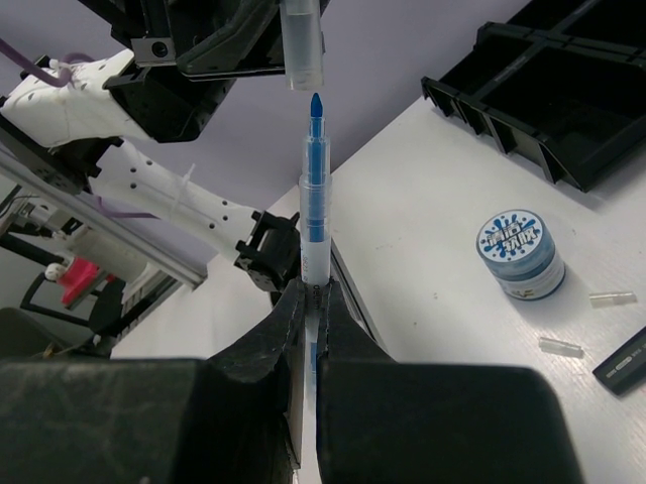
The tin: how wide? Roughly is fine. 6 cm
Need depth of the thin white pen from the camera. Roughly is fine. 12 cm
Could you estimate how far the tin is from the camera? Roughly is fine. 35 cm
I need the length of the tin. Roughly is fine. 9 cm
